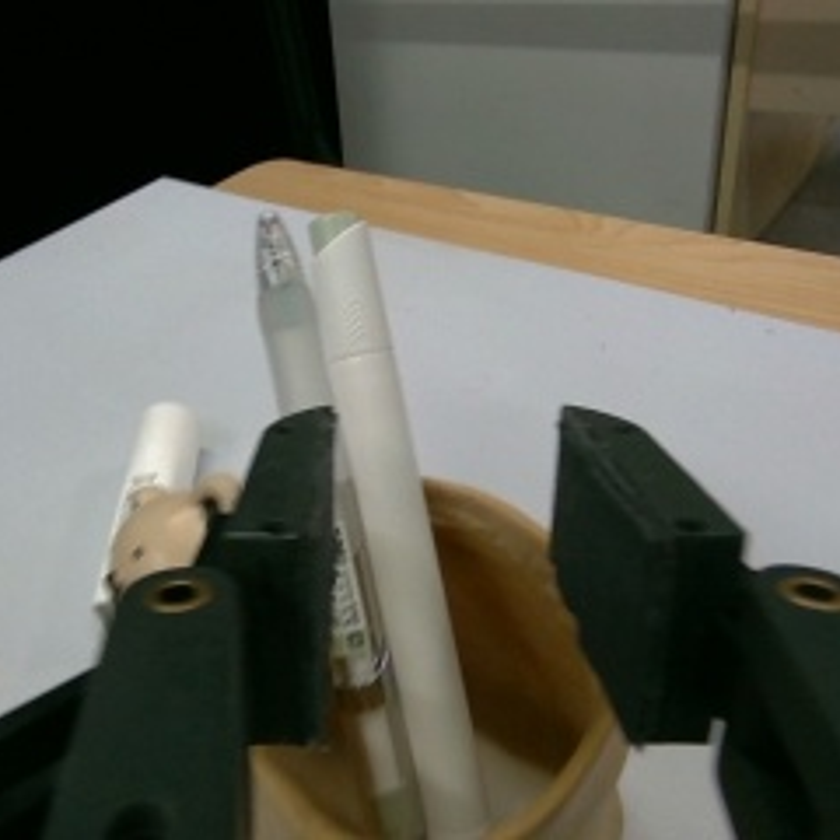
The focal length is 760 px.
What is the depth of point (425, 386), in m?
0.308
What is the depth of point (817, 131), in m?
1.692
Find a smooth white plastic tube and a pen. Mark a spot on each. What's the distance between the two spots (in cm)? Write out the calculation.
Smooth white plastic tube: pixel (348, 292), depth ≈ 14.0 cm
Pen: pixel (369, 705), depth ≈ 13.8 cm
Gap across the image ≈ 7.6 cm
Depth gap = 14.0 − 13.8 = 0.2 cm
Distance = √(gap across the image² + depth gap²) = √(7.6² + 0.2²) = 7.6 cm
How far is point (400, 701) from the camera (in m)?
0.138
